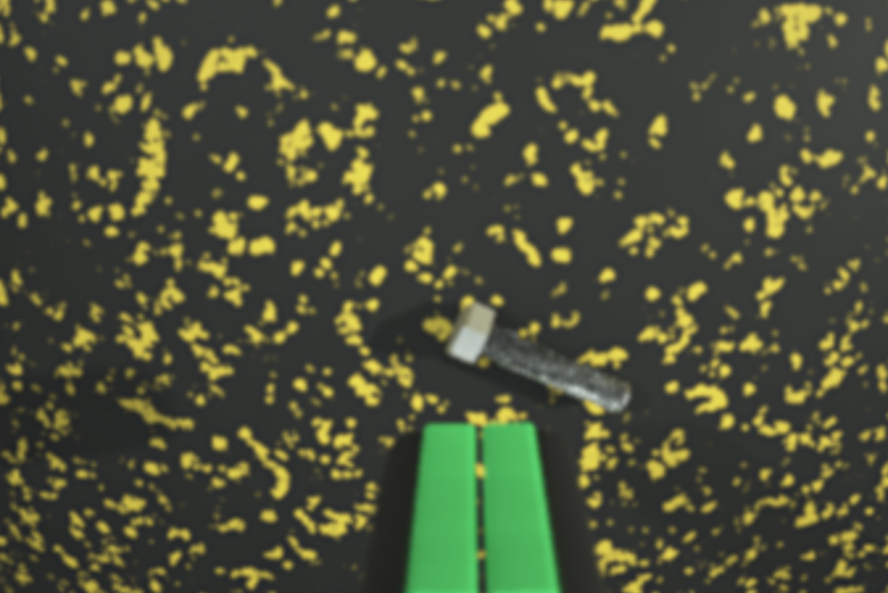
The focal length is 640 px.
Relative to the end effector, the bolt falls on the right.
Lining my fingers up with point (646,267) takes a sideways move of 0.040 meters right.
In the gripper's forward direction, the gap from the tips to the bolt measures 0.046 meters.
The planar move that aligns the end effector with point (35,25) is 0.108 meters left and 0.084 meters up.
The distance between the lens and point (35,25) is 0.118 meters.
Moving straight along its axis, the tool tip reaches the level of point (646,267) after 0.054 meters.
